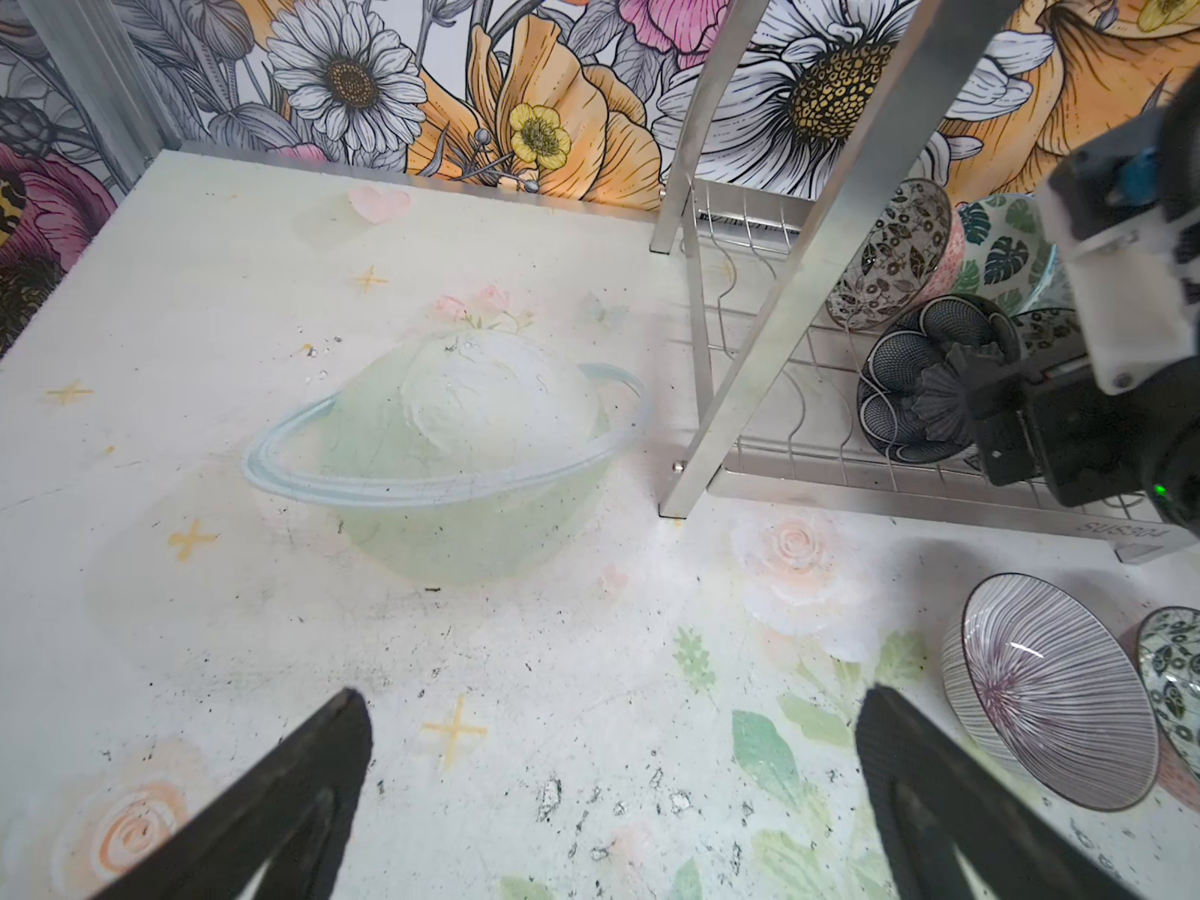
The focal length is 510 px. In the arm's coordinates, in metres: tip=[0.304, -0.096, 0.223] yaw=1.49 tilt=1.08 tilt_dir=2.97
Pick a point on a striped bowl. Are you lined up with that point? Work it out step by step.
Striped bowl: pixel (1043, 682)
Spot straight below the gripper: (543, 778)
Gap right in the image ≈ 0.311 m
Gap up in the image ≈ 0.046 m
Image right, in the arm's axes = (cos(yaw), sin(yaw)) = (cos(1.49), sin(1.49)) = (0.081, 0.997)
Image up, in the arm's axes = (-sin(yaw), cos(yaw)) = (-0.997, 0.081)
Move = gap right × image right + gap up × image up = 0.311 × (0.081, 0.997) + 0.046 × (-0.997, 0.081) = (-0.021, 0.314) m
Goal = tip + move = (0.304, -0.096) + (-0.021, 0.314) = (0.283, 0.218) m
Distance to move = √((-0.021)² + 0.314²) = 0.315 m
Lined up (within 0.02 m)? 0.315 ≥ 0.02, so no
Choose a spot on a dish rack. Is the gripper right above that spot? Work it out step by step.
Dish rack: pixel (778, 445)
Spot straight below the gripper: (543, 778)
Gap right in the image ≈ 0.171 m
Gap up in the image ≈ 0.210 m
Image right, in the arm's axes = (cos(yaw), sin(yaw)) = (cos(1.49), sin(1.49)) = (0.081, 0.997)
Image up, in the arm's axes = (-sin(yaw), cos(yaw)) = (-0.997, 0.081)
Move = gap right × image right + gap up × image up = 0.171 × (0.081, 0.997) + 0.210 × (-0.997, 0.081) = (-0.196, 0.187) m
Goal = tip + move = (0.304, -0.096) + (-0.196, 0.187) = (0.108, 0.091) m
Distance to move = √((-0.196)² + 0.187²) = 0.271 m
Lined up (within 0.02 m)? 0.271 ≥ 0.02, so no
